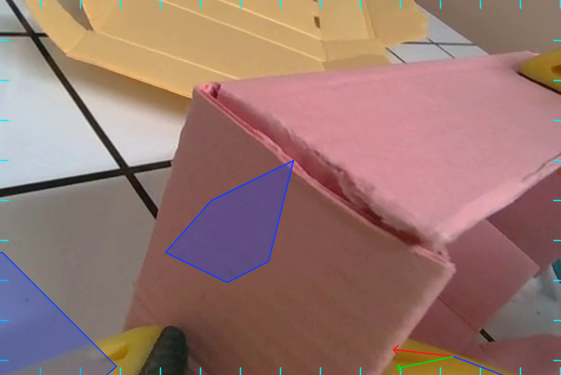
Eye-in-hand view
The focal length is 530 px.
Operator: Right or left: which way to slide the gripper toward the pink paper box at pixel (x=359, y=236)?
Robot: Right
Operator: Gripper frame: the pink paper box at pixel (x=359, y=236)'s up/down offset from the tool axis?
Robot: Up 1.4 inches
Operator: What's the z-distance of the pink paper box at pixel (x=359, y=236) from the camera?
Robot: 2.5 inches
